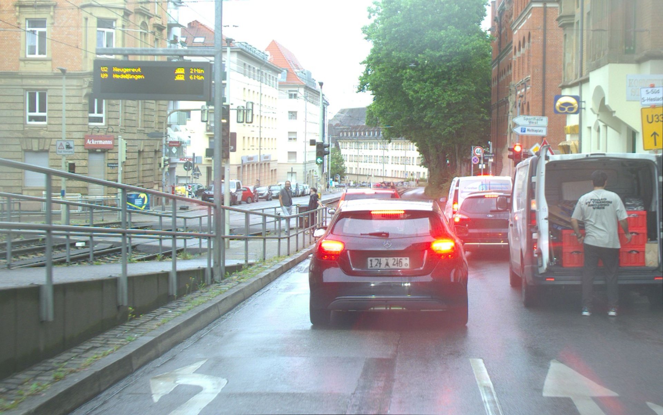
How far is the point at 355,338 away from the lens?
12610 millimetres

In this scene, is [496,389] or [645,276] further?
[645,276]

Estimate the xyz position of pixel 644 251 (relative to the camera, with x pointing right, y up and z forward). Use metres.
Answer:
(3.93, -0.60, 14.76)

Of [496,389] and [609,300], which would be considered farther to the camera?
[609,300]

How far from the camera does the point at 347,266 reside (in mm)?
12681

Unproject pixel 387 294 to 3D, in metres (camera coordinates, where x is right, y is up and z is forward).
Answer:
(0.61, -0.95, 12.46)

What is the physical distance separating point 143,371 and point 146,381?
87mm

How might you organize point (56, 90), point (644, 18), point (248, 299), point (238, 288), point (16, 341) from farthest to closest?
point (56, 90) > point (644, 18) > point (238, 288) > point (248, 299) > point (16, 341)

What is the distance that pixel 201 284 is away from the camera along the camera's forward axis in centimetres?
1524

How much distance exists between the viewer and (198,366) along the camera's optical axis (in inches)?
432

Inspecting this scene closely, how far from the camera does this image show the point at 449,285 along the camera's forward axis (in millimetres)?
12499

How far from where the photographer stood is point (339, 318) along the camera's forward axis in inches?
501

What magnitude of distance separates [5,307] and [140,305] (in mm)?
3844

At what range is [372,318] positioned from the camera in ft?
41.1

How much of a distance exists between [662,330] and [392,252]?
3.58 metres

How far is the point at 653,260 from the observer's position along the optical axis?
14729 mm

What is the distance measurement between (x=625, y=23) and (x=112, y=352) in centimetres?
2436

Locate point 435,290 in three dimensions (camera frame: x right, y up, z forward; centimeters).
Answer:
(112, -91, 1245)

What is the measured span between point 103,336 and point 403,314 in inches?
134

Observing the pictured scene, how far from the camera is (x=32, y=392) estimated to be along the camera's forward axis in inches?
328

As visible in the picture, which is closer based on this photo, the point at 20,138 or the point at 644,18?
the point at 644,18

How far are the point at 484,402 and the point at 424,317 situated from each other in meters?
3.90

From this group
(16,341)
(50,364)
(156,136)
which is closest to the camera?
(16,341)
